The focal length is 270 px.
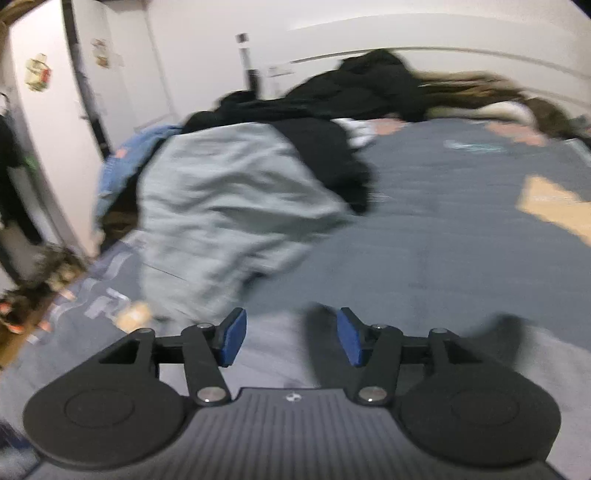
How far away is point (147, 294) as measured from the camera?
33.0 cm

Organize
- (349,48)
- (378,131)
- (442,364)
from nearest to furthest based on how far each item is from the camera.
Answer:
(442,364), (378,131), (349,48)

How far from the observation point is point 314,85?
3.347 ft

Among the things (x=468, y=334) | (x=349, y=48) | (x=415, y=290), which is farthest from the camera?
(x=349, y=48)

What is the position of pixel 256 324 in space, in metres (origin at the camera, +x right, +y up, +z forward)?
(-0.037, -0.078, 0.275)

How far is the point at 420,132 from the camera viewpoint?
0.713 metres

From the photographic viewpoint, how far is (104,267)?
1.569 feet

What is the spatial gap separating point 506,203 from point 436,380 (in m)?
0.476

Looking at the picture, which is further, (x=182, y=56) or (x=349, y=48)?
(x=182, y=56)

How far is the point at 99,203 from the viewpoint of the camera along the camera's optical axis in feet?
2.557

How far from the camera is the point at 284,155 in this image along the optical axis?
0.381m

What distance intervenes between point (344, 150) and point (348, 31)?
1.114m

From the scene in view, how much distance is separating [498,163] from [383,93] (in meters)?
0.569

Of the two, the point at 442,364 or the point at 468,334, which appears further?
the point at 468,334

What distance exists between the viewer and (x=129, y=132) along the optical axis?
1538mm

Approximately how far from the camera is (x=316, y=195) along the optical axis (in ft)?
1.252

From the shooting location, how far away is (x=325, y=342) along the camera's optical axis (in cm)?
24.0

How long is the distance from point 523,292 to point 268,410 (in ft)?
1.072

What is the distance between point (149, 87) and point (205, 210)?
1975 millimetres

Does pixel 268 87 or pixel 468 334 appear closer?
pixel 468 334

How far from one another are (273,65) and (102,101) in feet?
3.598

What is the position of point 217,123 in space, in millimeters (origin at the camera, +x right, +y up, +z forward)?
(-138, 231, 458)

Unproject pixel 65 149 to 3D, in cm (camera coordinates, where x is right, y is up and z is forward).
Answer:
(-130.8, 57.2, 110.5)
